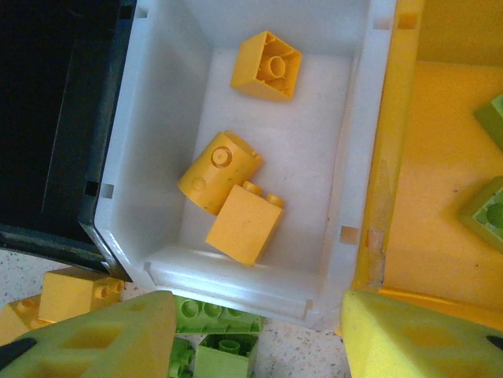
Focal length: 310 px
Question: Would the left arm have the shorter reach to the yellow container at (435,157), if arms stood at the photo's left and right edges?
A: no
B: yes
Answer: A: no

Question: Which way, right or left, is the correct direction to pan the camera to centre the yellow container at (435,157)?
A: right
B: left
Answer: A: right

